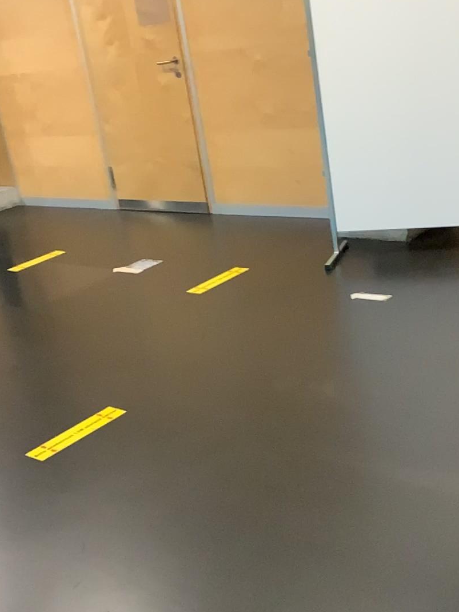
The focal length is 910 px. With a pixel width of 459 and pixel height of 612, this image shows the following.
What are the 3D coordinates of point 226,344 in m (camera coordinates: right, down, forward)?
(-0.01, 0.16, 3.88)

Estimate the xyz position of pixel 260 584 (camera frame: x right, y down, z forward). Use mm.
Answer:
(79, 697, 2274)

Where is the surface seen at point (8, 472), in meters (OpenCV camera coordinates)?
(-0.75, 0.57, 3.08)

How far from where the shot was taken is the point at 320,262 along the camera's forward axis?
4801 mm

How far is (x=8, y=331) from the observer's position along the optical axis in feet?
14.7

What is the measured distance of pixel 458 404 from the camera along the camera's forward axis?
9.93ft

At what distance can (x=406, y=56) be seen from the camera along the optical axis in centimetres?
431

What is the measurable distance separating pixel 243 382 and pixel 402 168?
1.65 meters

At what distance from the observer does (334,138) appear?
458 cm

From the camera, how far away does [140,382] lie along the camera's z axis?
3.63m

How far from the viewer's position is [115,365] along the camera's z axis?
151 inches

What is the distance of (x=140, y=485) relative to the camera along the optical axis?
286 cm

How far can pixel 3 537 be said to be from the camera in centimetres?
269
